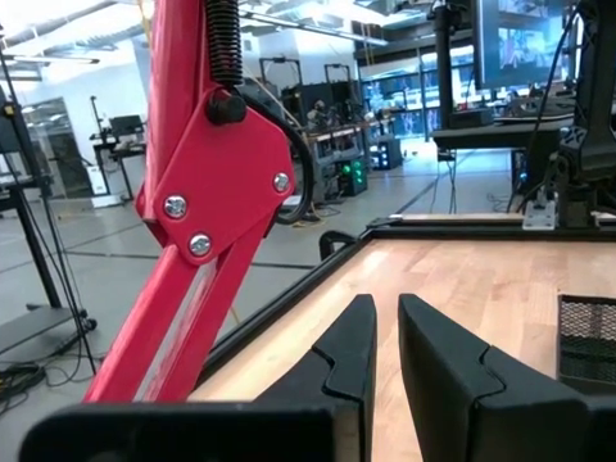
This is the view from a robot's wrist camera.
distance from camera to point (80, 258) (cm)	449.2
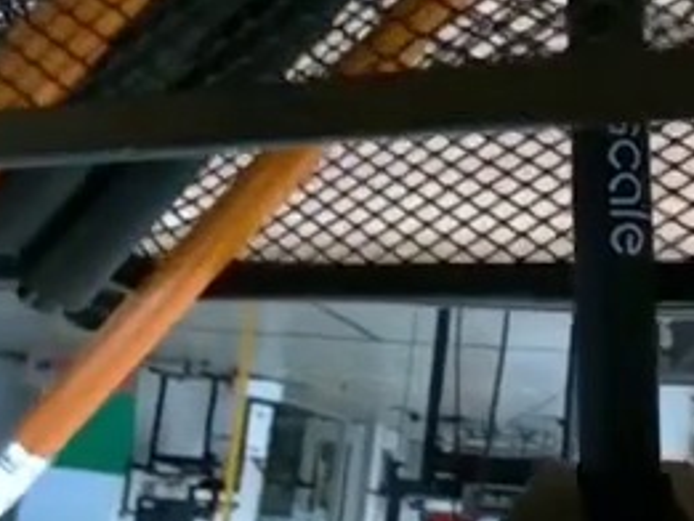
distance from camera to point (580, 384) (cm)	9.6
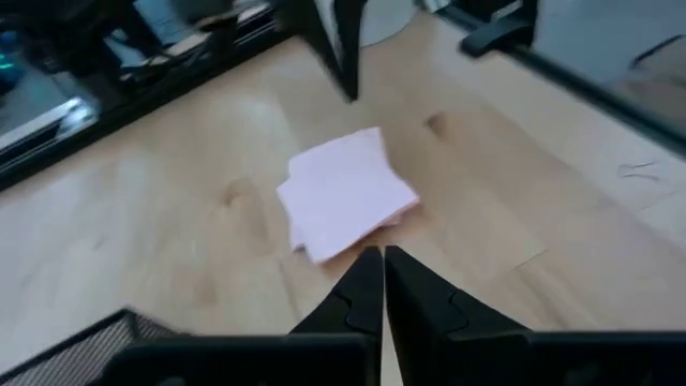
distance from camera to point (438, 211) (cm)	21.4
